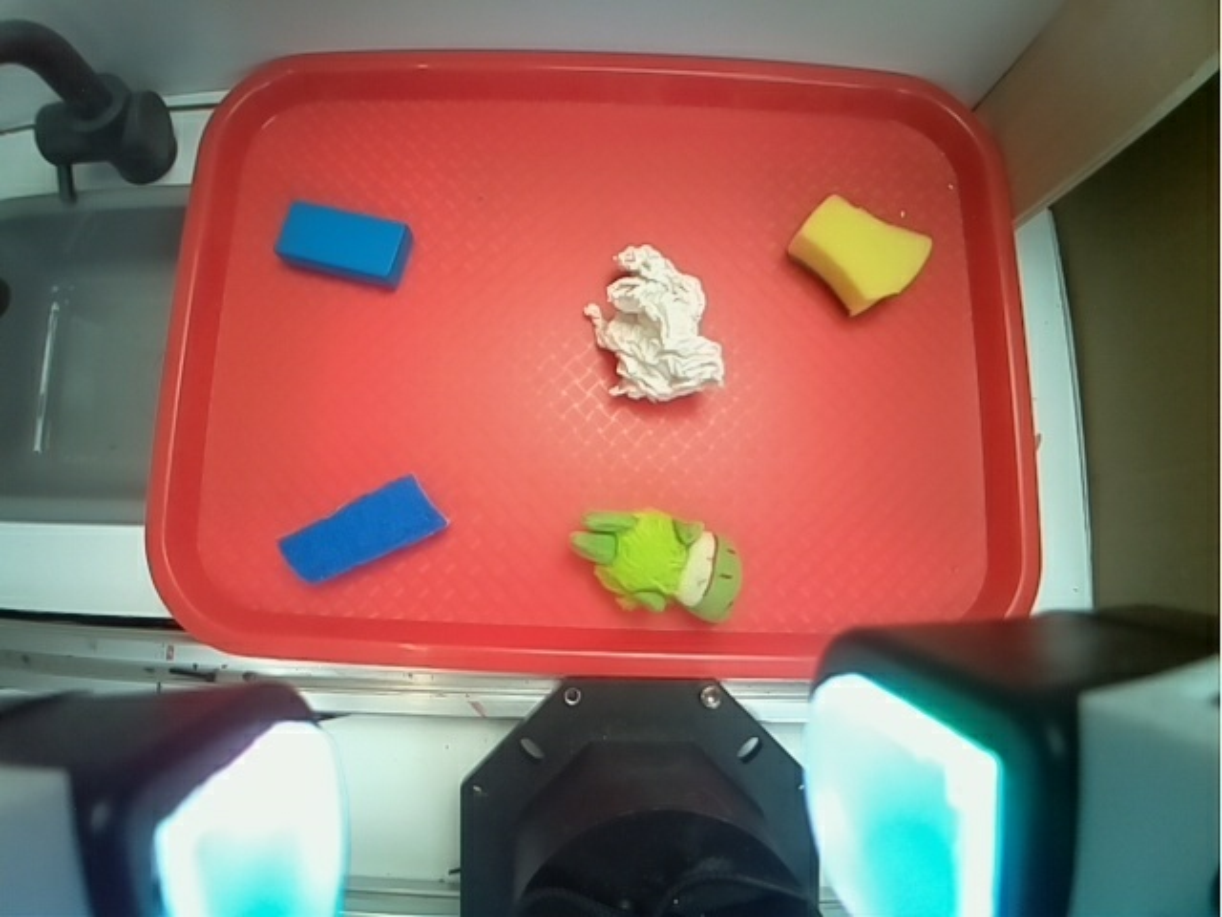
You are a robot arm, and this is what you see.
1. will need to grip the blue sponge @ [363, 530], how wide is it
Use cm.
Roughly 2.8 cm.
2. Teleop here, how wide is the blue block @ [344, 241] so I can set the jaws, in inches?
Roughly 1.2 in.
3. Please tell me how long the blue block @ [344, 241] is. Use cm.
Roughly 6.3 cm.
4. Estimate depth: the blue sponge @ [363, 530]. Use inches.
Roughly 10.8 in.
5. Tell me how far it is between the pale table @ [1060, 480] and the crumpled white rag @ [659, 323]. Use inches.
Roughly 8.5 in.
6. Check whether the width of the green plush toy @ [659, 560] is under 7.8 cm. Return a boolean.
True
